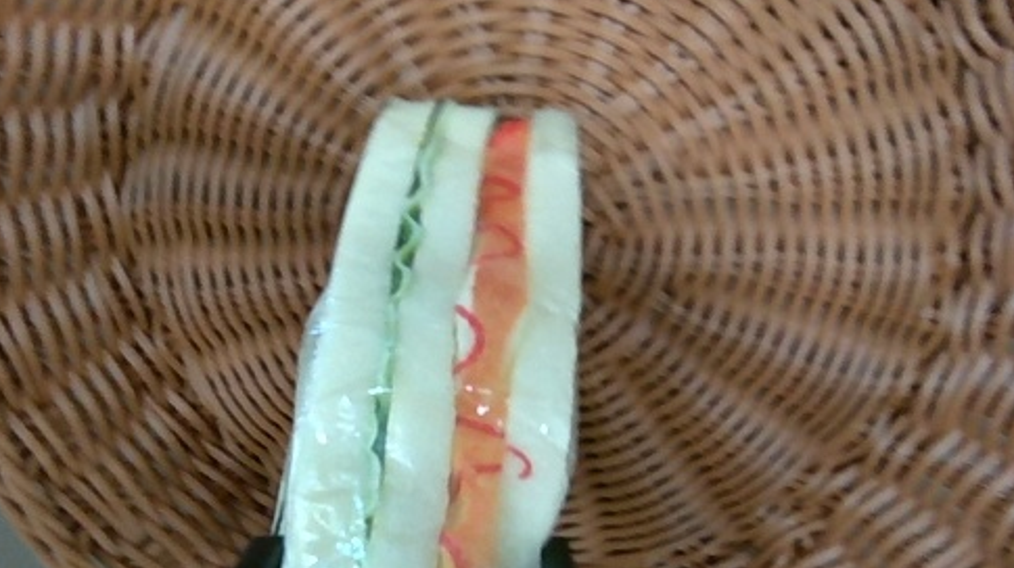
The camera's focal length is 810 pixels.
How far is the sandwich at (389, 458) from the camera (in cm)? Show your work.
Physical span ~ 5.1 cm
Opposite edges: (291, 440), (566, 492)
Span in pixels = sqrt((566 - 291)**2 + (492 - 440)**2) = 280 px
Depth = focal length * physical span / span in pixels = 810 * 5.1 / 280 = 14.8 cm
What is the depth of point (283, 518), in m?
0.145
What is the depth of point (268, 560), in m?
0.145
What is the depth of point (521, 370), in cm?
15.2
